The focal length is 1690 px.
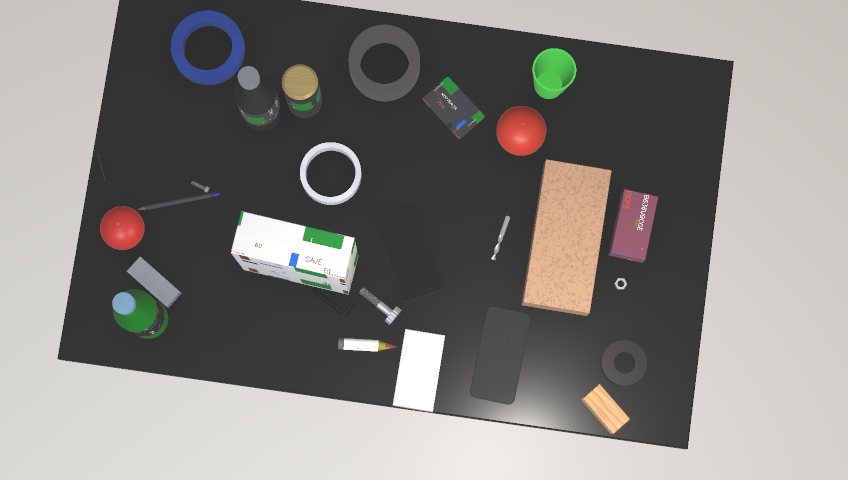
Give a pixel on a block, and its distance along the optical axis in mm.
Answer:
[605,409], 2505 mm

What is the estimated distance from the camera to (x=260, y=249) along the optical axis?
2.366 metres

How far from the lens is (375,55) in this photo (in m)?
2.611

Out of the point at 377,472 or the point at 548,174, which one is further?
the point at 377,472

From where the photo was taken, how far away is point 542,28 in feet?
10.795

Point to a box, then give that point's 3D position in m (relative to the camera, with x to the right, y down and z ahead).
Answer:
[295, 252], at (-0.180, 0.017, 2.366)

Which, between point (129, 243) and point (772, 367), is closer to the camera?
point (129, 243)

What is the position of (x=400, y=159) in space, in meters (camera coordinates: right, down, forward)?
(-0.036, -0.123, 2.589)

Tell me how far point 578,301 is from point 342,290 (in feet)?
1.151

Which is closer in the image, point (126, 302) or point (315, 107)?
point (126, 302)

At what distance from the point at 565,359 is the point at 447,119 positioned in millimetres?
408

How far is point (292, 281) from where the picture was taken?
2561mm

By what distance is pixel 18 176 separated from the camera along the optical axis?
10.622 ft

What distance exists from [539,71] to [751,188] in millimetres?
820

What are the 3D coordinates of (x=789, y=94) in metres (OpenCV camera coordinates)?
(0.708, -0.282, 3.278)

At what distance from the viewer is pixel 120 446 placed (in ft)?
10.394

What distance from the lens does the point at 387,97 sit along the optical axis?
2.576 m

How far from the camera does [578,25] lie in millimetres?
3292

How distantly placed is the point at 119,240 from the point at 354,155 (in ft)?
1.225
